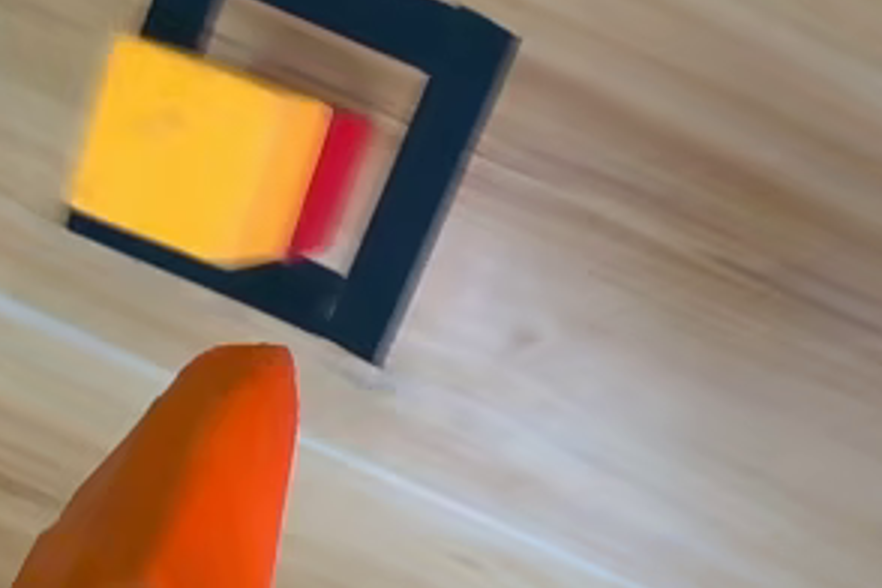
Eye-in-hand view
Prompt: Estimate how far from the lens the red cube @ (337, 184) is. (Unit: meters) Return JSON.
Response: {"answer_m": 0.318}

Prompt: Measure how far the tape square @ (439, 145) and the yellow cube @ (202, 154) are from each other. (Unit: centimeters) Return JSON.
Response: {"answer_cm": 8.9}

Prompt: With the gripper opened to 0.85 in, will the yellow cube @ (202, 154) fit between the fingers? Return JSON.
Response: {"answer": false}

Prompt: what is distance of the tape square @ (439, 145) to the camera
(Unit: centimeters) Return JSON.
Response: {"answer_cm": 33.2}

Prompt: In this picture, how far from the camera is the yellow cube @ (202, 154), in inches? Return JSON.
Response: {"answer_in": 10.0}

